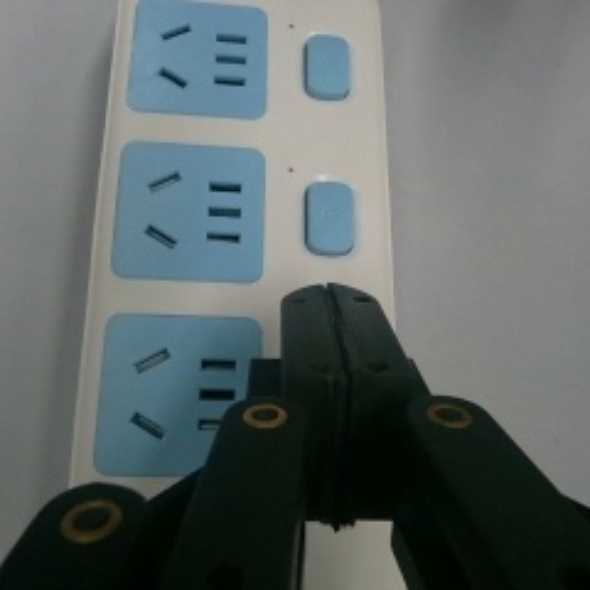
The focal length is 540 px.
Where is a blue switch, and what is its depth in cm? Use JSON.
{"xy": [328, 197], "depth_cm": 12.9}
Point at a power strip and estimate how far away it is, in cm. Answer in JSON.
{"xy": [244, 215], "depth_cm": 12.6}
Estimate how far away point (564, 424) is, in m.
0.154
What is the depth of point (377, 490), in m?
0.071
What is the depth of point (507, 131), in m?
0.175
